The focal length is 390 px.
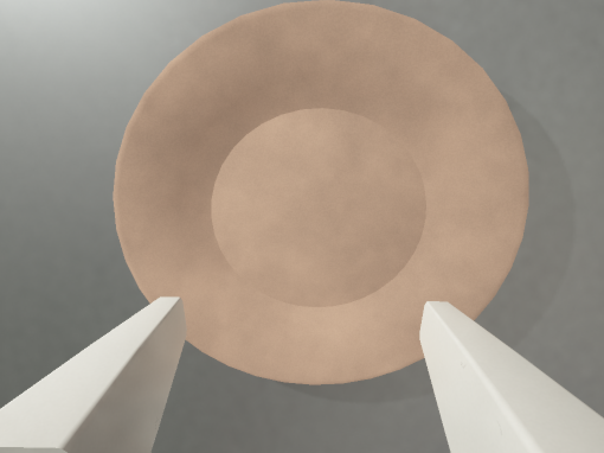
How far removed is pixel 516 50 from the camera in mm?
194

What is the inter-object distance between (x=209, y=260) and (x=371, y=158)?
0.375 ft

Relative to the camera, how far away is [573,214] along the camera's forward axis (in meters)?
0.23

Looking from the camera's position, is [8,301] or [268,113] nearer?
[268,113]

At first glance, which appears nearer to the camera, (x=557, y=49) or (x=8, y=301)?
(x=557, y=49)

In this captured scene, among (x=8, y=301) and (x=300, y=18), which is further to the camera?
(x=8, y=301)

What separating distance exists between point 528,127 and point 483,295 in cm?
9.7

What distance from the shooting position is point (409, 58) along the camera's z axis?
0.588 ft

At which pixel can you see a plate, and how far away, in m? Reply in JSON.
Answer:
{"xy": [320, 189], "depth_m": 0.221}

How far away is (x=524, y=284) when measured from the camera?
0.25 m

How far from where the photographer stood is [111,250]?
244 mm

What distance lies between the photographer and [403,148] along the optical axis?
21.1 centimetres

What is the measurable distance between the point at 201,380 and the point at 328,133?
203mm

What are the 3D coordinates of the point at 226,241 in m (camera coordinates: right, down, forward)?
(-0.046, 0.009, 0.236)

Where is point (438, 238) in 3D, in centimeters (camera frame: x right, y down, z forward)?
(8.1, 0.7, 23.0)

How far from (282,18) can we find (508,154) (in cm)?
12.7

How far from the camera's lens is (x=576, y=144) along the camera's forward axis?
8.39 inches

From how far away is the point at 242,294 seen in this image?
24.8 cm
